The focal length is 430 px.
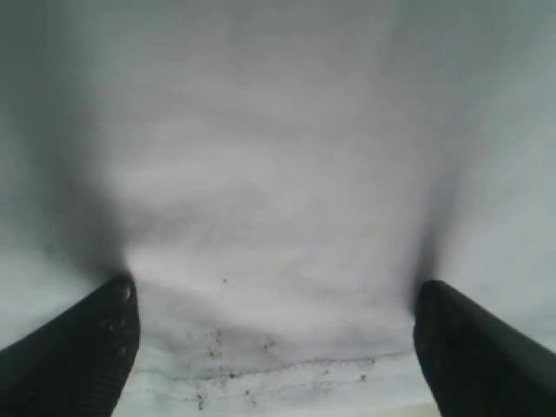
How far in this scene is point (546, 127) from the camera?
11.7 centimetres

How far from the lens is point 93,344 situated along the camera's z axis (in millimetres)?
93

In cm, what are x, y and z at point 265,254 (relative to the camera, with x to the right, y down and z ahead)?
(-0.3, 1.8, 12.5)

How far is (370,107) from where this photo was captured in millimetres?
113

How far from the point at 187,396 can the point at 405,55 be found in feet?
0.395

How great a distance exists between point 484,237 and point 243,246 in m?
0.070

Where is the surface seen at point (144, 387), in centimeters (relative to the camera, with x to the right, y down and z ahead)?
(-4.2, 6.1, 13.6)

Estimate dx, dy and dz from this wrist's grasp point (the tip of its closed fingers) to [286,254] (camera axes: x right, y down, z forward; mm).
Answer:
(3, -14, 5)

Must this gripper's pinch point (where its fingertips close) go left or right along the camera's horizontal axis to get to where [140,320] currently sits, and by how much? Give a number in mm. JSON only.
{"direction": "left", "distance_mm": 40}

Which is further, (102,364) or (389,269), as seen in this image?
(389,269)

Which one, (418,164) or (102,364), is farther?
(418,164)

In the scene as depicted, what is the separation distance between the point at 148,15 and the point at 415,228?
0.091 meters

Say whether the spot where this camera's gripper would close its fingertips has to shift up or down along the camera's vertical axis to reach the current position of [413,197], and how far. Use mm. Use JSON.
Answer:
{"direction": "up", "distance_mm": 30}

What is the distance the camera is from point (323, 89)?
4.36 inches

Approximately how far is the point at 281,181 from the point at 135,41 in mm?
51

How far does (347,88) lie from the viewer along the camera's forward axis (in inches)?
4.37

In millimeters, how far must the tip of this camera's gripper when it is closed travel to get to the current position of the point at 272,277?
10

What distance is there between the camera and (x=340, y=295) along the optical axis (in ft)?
0.428

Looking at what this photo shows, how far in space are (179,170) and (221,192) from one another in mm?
13

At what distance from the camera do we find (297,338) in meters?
0.134

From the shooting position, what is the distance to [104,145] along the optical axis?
4.42 inches

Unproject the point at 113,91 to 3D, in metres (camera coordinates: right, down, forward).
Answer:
(-0.041, -0.025, 0.108)

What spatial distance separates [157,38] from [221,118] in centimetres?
2.4

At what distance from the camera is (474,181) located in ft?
0.397
